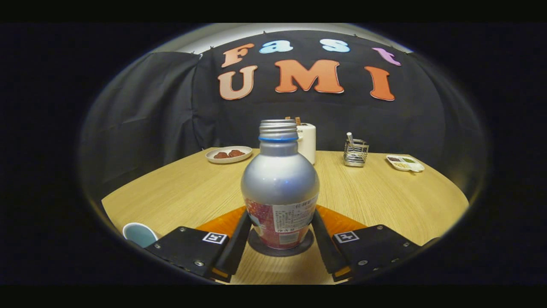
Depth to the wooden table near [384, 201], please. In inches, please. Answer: 9.1 inches
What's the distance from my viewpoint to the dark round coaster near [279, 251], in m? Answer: 0.147 metres
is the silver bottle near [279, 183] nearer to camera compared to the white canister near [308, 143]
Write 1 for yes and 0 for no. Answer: 1
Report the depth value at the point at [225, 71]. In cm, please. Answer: 75.3 centimetres
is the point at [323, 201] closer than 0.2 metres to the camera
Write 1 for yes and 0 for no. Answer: 0
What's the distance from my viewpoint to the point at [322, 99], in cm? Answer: 65.2 centimetres
